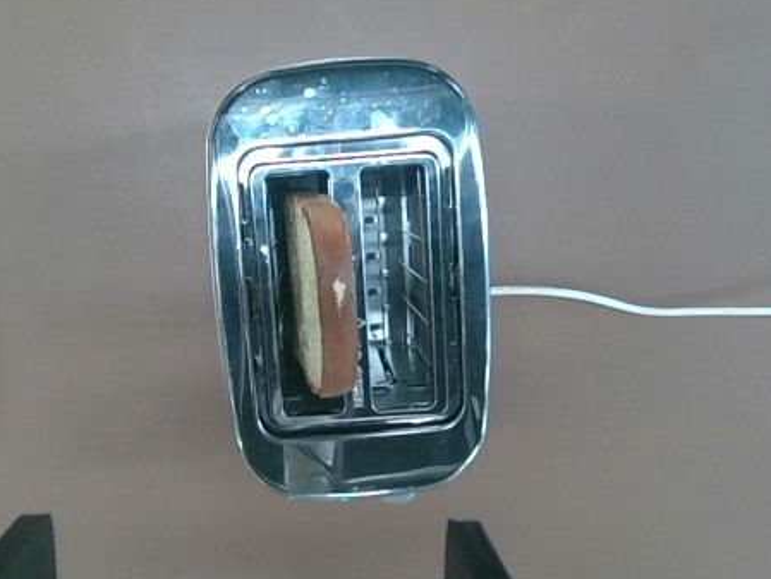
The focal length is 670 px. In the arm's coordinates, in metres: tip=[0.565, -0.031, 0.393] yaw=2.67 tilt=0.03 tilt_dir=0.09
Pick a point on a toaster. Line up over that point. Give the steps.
Toaster: pixel (347, 115)
Going straight down, the gripper lands at: (289, 343)
Error right in the picture ≈ 0.035 m
Error up in the picture ≈ 0.128 m
Picture right, in the arm's axes = (cos(yaw), sin(yaw)) = (cos(2.67), sin(2.67)) = (-0.891, 0.454)
Picture up, in the arm's axes = (-sin(yaw), cos(yaw)) = (-0.454, -0.891)
Move = error right × picture right + error up × picture up = 0.035 × (-0.891, 0.454) + 0.128 × (-0.454, -0.891) = (-0.089, -0.098) m
New position = tip + move = (0.565, -0.031) + (-0.089, -0.098) = (0.476, -0.129) m
Length of the move = √((-0.089)² + (-0.098)²) = 0.132 m
Lined up before the move (within 0.02 m)? 0.132 ≥ 0.02, so no
